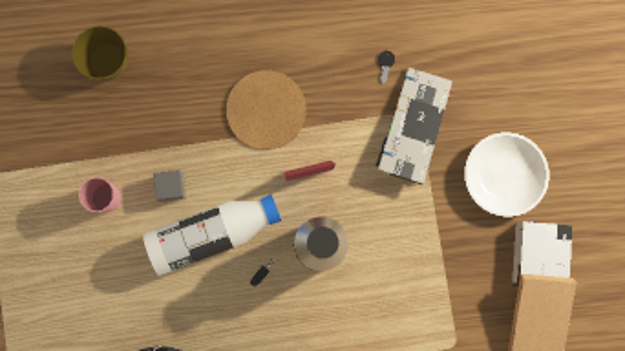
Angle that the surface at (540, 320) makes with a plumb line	70 deg
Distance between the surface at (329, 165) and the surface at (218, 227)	13.0 centimetres
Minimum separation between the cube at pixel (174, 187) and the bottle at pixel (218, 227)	2.2 centimetres
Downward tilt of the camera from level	84 deg
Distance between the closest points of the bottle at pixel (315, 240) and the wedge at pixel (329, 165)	4.9 centimetres
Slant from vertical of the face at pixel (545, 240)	90 deg
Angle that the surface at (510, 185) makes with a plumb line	89 deg
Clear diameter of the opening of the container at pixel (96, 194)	3.3 centimetres
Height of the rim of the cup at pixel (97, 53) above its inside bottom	3.9 centimetres
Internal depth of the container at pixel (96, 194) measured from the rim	4.7 centimetres
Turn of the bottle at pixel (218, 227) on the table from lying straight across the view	21 deg
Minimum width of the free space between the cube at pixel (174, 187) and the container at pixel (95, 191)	4.0 centimetres
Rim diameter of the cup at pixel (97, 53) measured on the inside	5.5 centimetres
